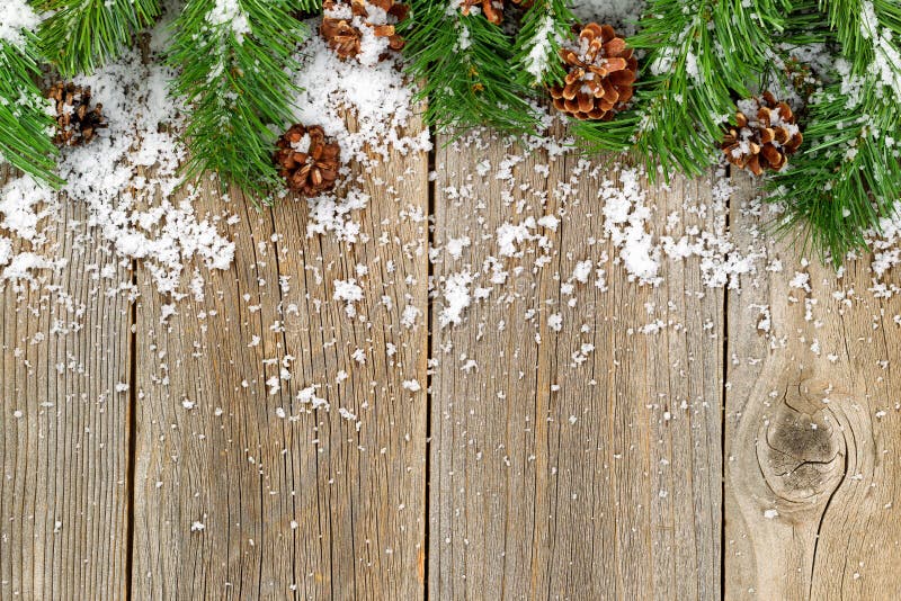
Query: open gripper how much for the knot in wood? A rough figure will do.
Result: I'd put it at 4 centimetres.
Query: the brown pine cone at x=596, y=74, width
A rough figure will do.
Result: 4 centimetres, roughly.
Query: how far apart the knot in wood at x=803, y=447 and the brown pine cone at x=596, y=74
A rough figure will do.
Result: Just about 21 centimetres.
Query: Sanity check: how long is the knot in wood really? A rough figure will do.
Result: 6 centimetres or so.
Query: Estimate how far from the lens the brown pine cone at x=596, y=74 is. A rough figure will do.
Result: It's 43 centimetres away.
